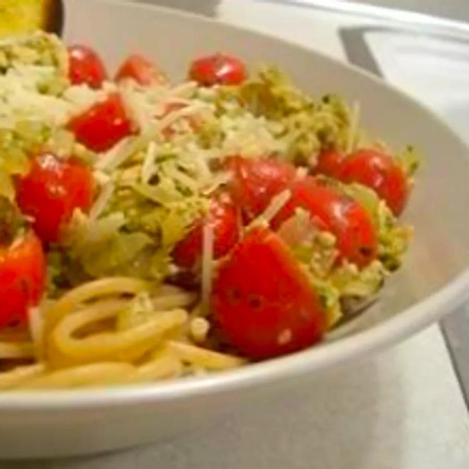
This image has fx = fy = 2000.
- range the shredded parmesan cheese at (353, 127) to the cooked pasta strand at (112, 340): 4.5 inches
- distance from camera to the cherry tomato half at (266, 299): 17.2 inches
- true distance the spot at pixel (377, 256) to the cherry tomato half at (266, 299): 1.8 inches
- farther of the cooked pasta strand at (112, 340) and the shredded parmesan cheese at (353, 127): The shredded parmesan cheese
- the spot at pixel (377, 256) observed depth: 18.7 inches
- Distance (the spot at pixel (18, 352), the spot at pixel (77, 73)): 4.8 inches
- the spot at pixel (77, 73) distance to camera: 21.0 inches
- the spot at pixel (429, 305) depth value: 17.0 inches
